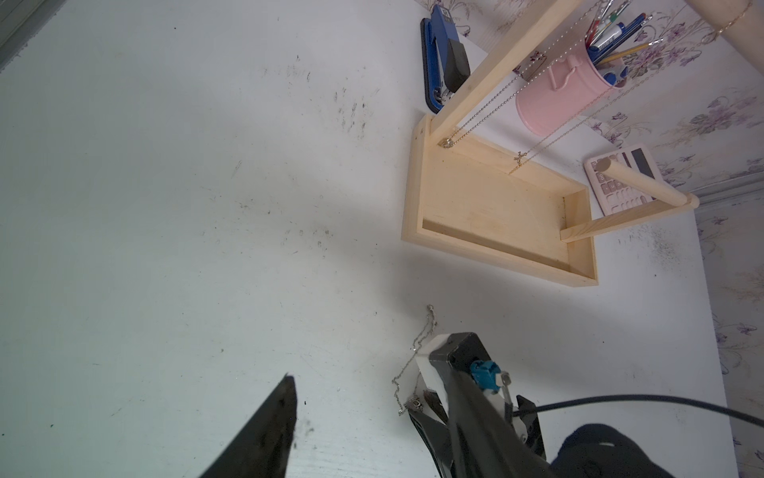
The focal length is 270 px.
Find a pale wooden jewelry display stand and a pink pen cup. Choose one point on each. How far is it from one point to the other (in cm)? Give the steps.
Pale wooden jewelry display stand: pixel (515, 221), depth ≈ 39.9 cm
Pink pen cup: pixel (561, 92), depth ≈ 40.2 cm
Gap in the image plane ≈ 19.5 cm
Depth gap = 40.2 − 39.9 = 0.3 cm
Distance = √(gap in the image plane² + depth gap²) = √(19.5² + 0.3²) = 19.5 cm
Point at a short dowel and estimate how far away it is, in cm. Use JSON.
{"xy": [661, 191], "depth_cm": 28.9}
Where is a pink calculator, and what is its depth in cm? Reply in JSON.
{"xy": [619, 196], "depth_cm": 49.4}
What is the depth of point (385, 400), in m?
0.273
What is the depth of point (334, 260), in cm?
28.6
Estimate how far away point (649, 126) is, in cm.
55.6
